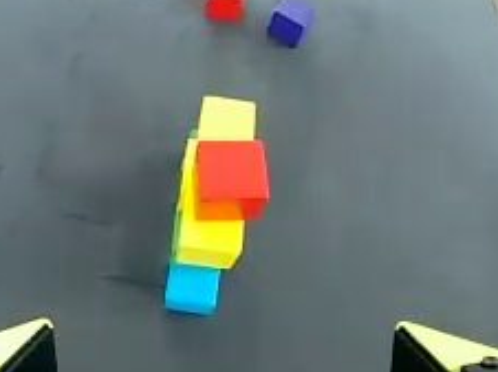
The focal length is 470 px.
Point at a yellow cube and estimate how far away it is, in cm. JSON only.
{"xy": [228, 117], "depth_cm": 26.2}
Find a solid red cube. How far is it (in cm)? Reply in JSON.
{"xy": [232, 170], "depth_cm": 21.4}
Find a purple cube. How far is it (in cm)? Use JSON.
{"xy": [291, 18], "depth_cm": 39.3}
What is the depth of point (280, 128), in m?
0.372
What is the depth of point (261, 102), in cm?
38.1
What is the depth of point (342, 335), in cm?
29.8
